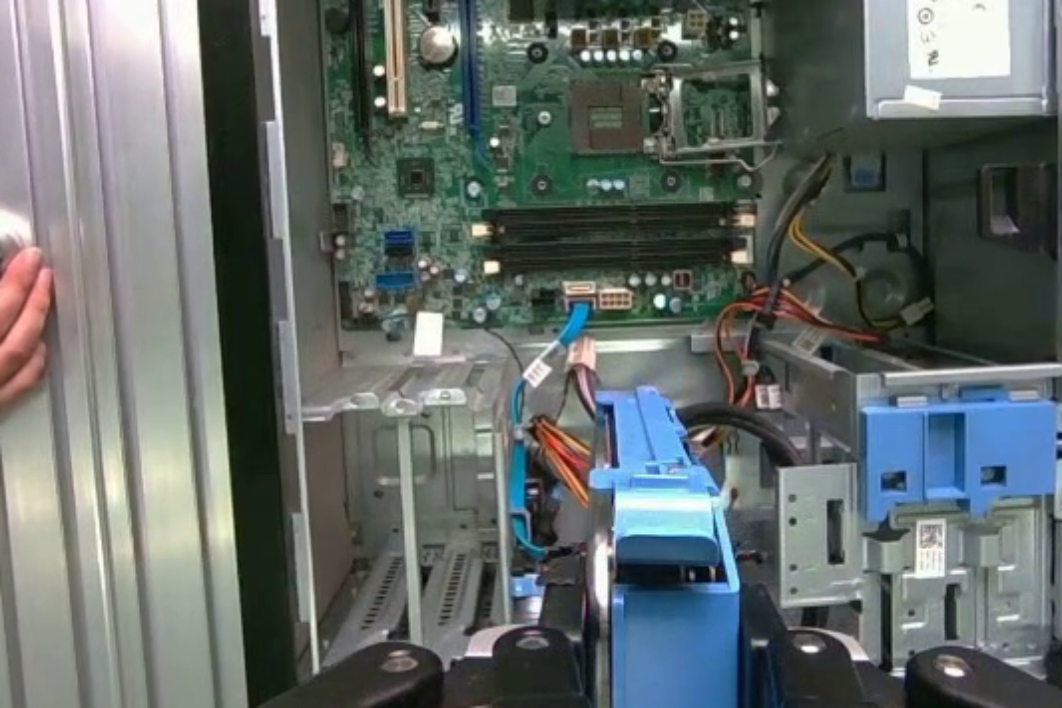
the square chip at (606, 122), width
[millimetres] I'd say 39 mm.
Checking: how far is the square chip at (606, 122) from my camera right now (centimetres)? Its depth is about 45.2 cm.
